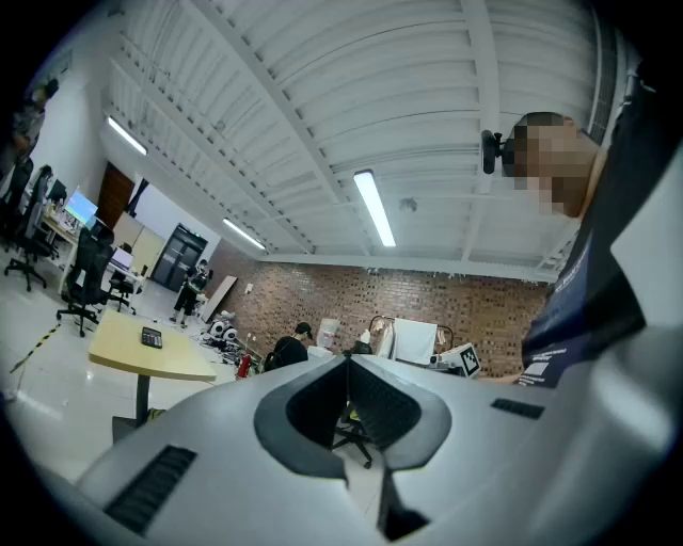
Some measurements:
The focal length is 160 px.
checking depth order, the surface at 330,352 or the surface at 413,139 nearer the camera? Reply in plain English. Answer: Looks like the surface at 413,139.
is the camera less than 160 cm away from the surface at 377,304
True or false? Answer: false
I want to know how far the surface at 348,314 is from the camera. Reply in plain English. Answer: The depth is 273 cm.
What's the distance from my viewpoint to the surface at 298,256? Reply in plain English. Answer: Somewhere near 401 cm.
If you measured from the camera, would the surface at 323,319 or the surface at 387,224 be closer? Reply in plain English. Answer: I'd say the surface at 387,224.
